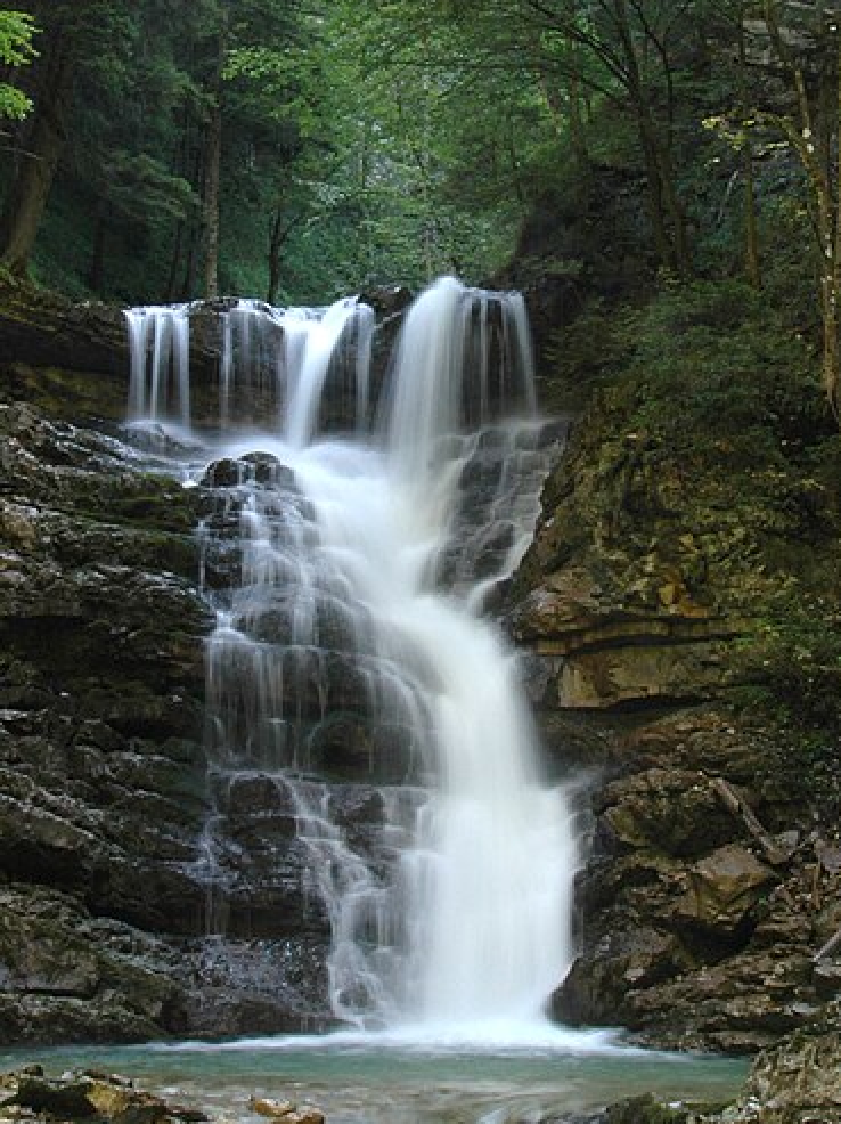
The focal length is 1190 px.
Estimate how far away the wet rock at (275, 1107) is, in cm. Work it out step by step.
Endpoints: (249, 1105), (295, 1109)
Physical size ≈ 25.0 cm
Size in pixels = sqrt((295 - 249)^2 + (1109 - 1105)^2) = 46 px
Depth = focal length * physical size / size in pixels = 1190 * 25.0 / 46 = 646.7 cm
